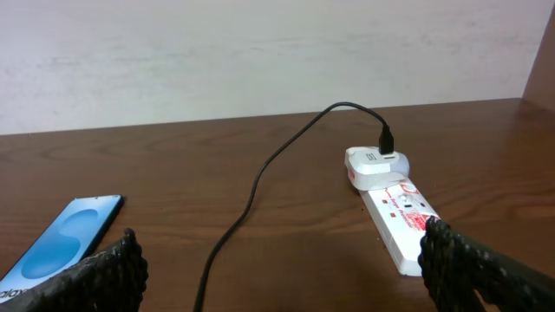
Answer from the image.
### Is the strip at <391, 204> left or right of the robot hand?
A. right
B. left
A. right

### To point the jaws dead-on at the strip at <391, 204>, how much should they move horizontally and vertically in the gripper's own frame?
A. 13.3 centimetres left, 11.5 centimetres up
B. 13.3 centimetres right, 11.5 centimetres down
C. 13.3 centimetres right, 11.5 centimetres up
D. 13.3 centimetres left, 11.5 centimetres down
B. 13.3 centimetres right, 11.5 centimetres down

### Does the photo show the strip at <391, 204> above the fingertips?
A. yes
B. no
A. yes

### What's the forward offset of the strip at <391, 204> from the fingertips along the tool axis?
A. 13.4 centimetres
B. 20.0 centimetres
B. 20.0 centimetres

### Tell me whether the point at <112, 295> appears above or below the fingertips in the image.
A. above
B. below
B. below

